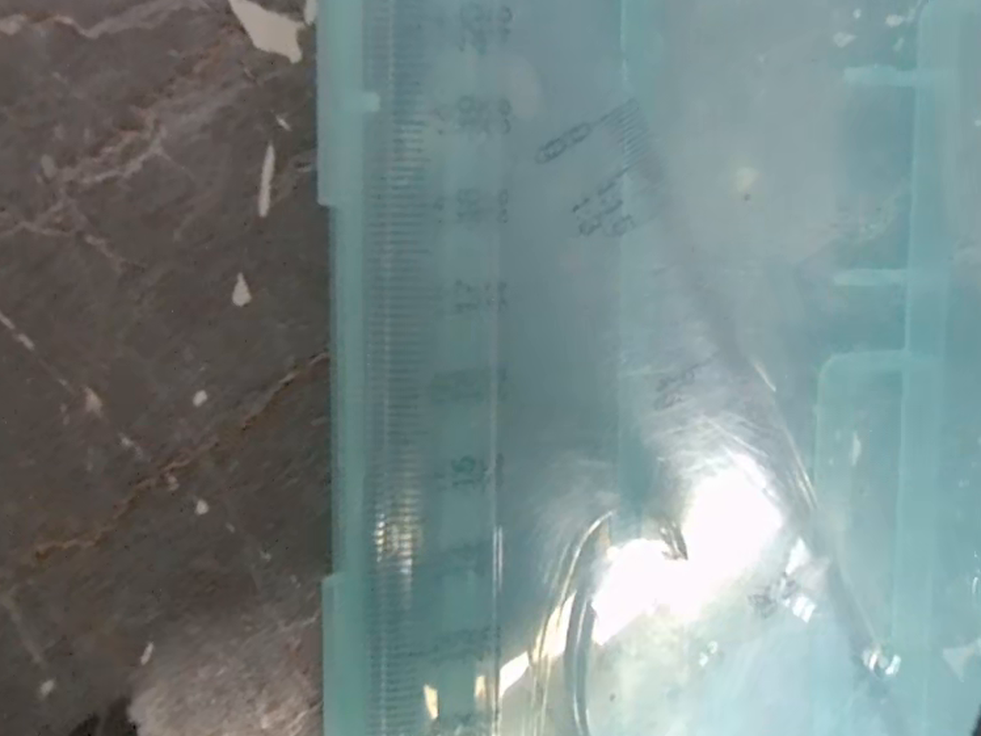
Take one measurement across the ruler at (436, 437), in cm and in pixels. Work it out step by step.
Physical size ≈ 1.6 cm
Edges: (374, 437), (497, 438)
Size in the image = √((497 - 374)² + (438 - 437)²) = 123 px
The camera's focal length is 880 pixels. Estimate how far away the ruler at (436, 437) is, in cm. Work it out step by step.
Distance from the camera = focal length · physical size / size in the image = 880 · 1.6 / 123 = 11.4 cm
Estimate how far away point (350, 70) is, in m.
0.11
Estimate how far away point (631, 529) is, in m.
0.13
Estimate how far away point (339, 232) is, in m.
0.11
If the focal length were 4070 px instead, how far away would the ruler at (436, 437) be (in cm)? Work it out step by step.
Distance from the camera = focal length · physical size / size in the image = 4070 · 1.6 / 123 = 52.9 cm
